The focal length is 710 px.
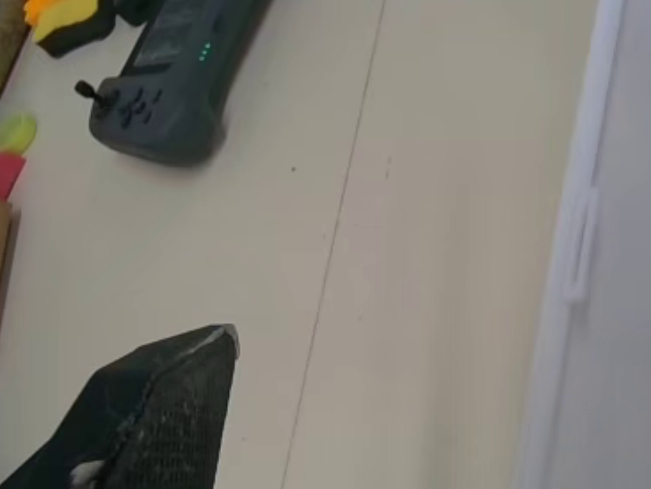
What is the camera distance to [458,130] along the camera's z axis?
337 millimetres

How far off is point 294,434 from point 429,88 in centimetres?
18.5

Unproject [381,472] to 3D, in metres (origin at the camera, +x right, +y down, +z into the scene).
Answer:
(0.022, 0.092, 0.278)

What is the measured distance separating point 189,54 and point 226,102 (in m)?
0.036

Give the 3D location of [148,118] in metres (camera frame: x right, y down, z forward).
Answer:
(-0.106, -0.077, 0.450)

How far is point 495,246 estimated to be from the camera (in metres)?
0.293

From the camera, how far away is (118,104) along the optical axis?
0.486 m

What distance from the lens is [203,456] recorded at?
0.287ft

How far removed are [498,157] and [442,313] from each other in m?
0.077

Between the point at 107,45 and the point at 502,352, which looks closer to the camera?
the point at 502,352

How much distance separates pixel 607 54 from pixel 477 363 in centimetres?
13.3

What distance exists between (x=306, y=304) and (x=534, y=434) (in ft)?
0.661

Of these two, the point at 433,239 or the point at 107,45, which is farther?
the point at 107,45

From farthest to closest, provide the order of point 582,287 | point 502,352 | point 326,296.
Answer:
1. point 326,296
2. point 502,352
3. point 582,287

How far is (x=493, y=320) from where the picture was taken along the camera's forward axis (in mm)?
275

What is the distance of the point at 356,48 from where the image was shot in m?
0.413

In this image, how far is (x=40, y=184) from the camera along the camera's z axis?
571mm

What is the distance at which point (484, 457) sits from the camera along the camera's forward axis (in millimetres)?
250

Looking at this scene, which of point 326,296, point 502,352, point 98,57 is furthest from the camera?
point 98,57

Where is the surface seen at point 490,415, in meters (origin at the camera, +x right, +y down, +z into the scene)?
(0.061, 0.064, 0.256)

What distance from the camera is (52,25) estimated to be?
0.645 metres

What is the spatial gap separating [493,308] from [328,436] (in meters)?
0.090

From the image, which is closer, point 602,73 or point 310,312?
point 602,73
